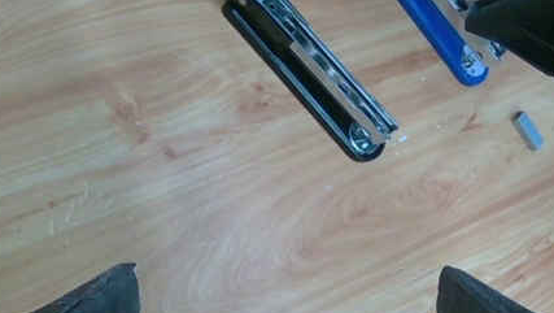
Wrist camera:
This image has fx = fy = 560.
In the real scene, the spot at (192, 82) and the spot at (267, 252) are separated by 12 cm, point to point.
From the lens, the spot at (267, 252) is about 38 cm away.
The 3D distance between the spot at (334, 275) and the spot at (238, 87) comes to 15 cm.
